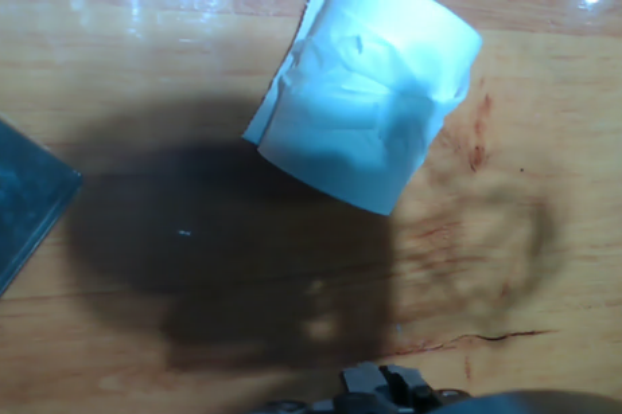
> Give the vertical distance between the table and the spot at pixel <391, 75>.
approx. 83 mm
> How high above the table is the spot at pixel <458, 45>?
approx. 80 mm
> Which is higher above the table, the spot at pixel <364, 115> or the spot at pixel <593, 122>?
the spot at pixel <364, 115>
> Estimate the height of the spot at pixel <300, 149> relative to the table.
approx. 73 mm
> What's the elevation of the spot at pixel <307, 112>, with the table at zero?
approx. 71 mm
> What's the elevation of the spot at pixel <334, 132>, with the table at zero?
approx. 78 mm
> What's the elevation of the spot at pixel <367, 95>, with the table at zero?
approx. 80 mm
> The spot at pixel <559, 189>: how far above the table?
approx. 0 mm
